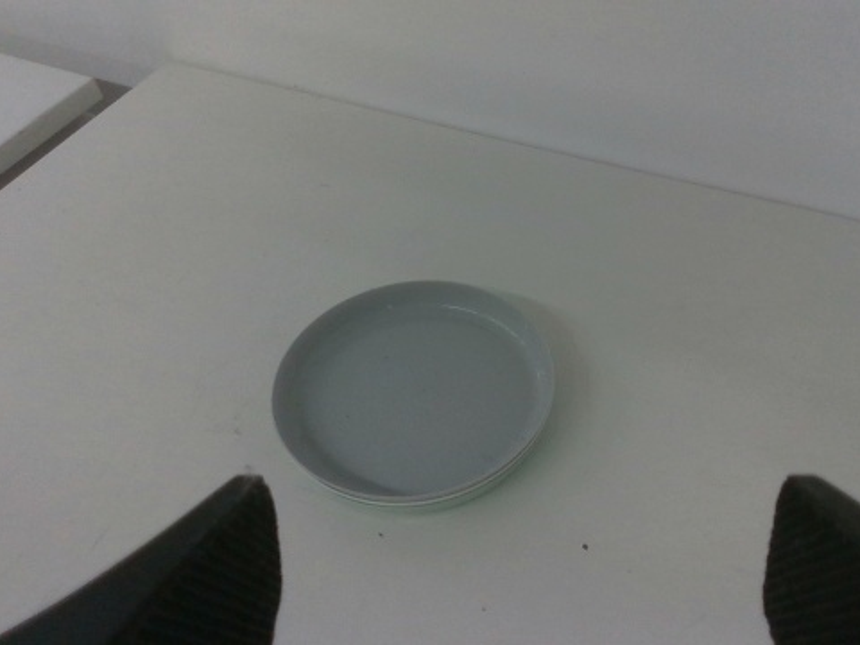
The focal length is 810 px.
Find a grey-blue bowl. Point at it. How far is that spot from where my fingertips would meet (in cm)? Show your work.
Where the fingertips would meet: at (525, 536), depth: about 11.9 cm
Grey-blue bowl: at (412, 393), depth: about 55.5 cm
Forward = object depth - fingertip depth = 55.5 - 11.9 = 43.6 cm
Right of the fingertips: about -5.3 cm
Down from the fingertips: about 1.8 cm
Distance = sqrt(forward^2 + right^2 + down^2) = sqrt(43.6^2 + (-5.3)^2 + 1.8^2) = 44.0 cm
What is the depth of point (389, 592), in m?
0.47
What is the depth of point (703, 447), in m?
0.52
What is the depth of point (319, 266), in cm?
64.5
